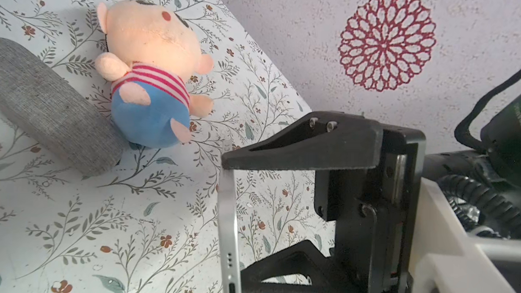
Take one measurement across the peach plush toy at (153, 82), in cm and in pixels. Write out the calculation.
Real size ~ 15.5 cm
Edges: (153, 147), (154, 4)
Apparent size = sqrt((154 - 153)**2 + (147 - 4)**2) = 143 px
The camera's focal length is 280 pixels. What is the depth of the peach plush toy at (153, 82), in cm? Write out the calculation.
Distance from the camera = focal length * real size / apparent size = 280 * 15.5 / 143 = 30.3 cm
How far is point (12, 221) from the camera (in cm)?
23.9
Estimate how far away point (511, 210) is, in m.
0.126
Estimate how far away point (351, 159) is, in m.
0.136
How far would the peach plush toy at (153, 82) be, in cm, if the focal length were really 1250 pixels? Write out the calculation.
Distance from the camera = focal length * real size / apparent size = 1250 * 15.5 / 143 = 135.5 cm
